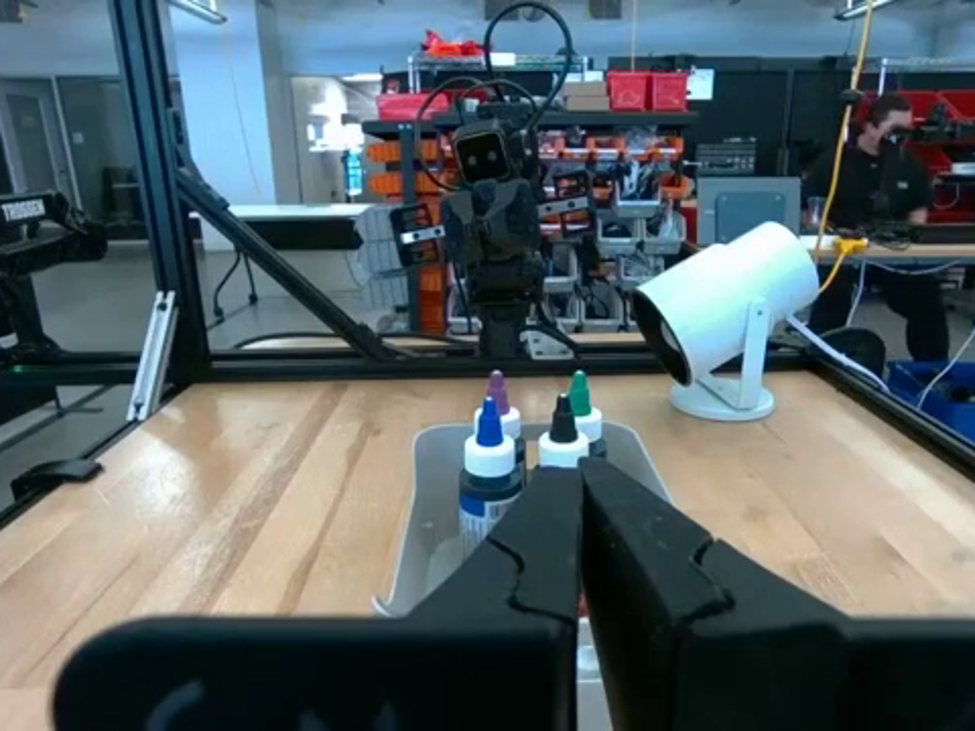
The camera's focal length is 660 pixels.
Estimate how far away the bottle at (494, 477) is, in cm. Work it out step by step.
Actual size ~ 3.2 cm
Edges: (460, 477), (518, 477)
Apparent size = 518 - 460 = 58 px
Distance from the camera = focal length * actual size / apparent size = 660 * 3.2 / 58 = 36.4 cm
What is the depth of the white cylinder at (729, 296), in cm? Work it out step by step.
Actual size ~ 15.3 cm
Edges: (662, 337), (805, 251)
Apparent size = sqrt((805 - 662)**2 + (337 - 251)**2) = 167 px
Distance from the camera = focal length * actual size / apparent size = 660 * 15.3 / 167 = 60.5 cm
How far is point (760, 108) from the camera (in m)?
4.251
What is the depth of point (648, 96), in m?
2.214
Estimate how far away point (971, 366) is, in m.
2.585
